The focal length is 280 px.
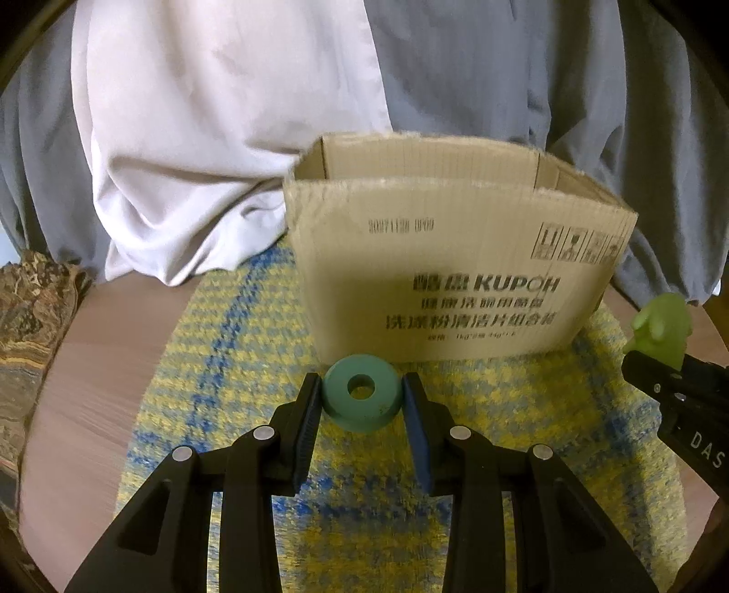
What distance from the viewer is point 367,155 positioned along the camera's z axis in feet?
0.777

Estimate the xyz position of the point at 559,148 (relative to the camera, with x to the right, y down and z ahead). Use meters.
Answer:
(0.270, -0.218, 0.261)

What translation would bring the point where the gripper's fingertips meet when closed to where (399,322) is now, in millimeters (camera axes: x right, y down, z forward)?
(26, -26, 57)

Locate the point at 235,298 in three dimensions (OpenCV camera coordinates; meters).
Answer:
(-0.144, -0.012, 0.300)

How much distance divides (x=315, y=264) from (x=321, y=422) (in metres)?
0.117

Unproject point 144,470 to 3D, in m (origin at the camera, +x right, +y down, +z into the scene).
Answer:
(-0.183, 0.136, 0.154)

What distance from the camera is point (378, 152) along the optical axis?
0.768 feet

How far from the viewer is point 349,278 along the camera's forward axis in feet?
0.527

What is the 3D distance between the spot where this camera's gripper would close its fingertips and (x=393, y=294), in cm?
6.1

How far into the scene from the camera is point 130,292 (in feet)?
1.110

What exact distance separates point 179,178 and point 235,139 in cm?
8.9

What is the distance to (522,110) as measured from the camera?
238 mm

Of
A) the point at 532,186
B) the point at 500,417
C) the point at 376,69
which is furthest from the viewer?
the point at 376,69

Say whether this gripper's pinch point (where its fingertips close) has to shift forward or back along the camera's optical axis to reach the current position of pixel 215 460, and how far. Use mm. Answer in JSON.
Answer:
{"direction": "back", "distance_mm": 66}

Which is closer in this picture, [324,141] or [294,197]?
[294,197]

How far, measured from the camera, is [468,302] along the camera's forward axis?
0.171 m

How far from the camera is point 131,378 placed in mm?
225

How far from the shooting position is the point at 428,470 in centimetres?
6.4

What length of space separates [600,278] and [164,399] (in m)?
0.380

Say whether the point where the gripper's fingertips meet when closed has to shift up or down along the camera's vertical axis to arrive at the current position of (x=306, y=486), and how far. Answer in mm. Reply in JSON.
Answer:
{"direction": "down", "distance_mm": 85}

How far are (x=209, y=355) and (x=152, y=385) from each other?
0.074 m

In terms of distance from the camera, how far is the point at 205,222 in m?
0.312

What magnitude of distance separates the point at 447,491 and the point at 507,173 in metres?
0.289

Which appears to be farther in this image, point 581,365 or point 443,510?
point 581,365

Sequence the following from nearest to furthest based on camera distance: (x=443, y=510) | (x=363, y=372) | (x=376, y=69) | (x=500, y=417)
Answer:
(x=363, y=372), (x=443, y=510), (x=500, y=417), (x=376, y=69)

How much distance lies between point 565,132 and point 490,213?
0.300m
